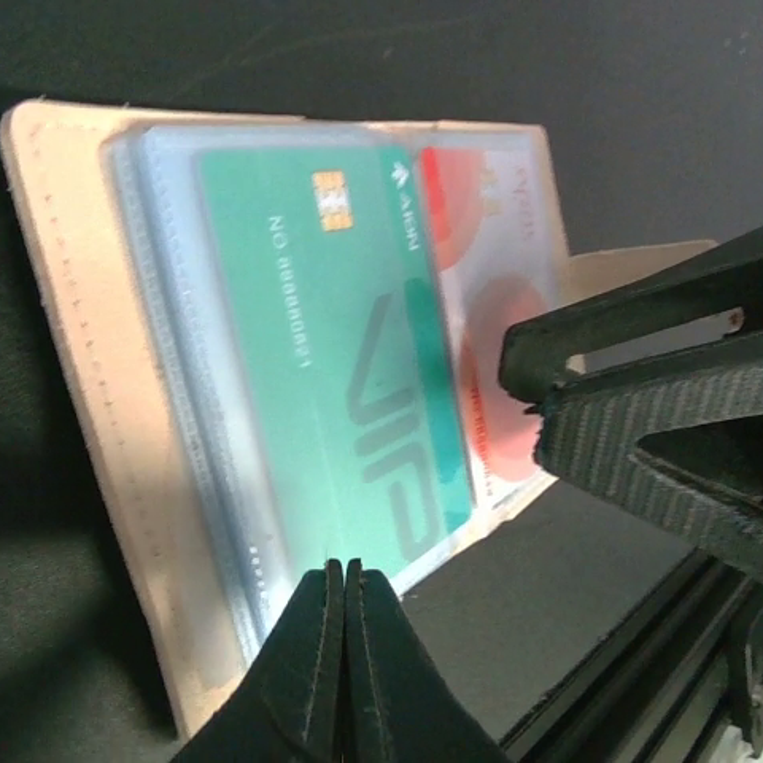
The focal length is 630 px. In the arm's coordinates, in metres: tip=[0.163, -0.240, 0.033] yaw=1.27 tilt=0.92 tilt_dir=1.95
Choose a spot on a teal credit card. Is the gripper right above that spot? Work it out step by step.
Teal credit card: pixel (318, 234)
Spot straight below the gripper: (275, 583)
Error right in the image ≈ 0.006 m
Error up in the image ≈ 0.063 m
Image right, in the arm's axes = (cos(yaw), sin(yaw)) = (cos(1.27), sin(1.27)) = (0.296, 0.955)
Image up, in the arm's axes = (-sin(yaw), cos(yaw)) = (-0.955, 0.296)
Move = error right · image right + error up · image up = 0.006 · (0.296, 0.955) + 0.063 · (-0.955, 0.296) = (-0.058, 0.024) m
Target = tip + move = (0.163, -0.240) + (-0.058, 0.024) = (0.105, -0.216) m
Distance to move = √((-0.058)² + 0.024²) = 0.063 m
Lined up (within 0.02 m)? 0.063 ≥ 0.02, so no
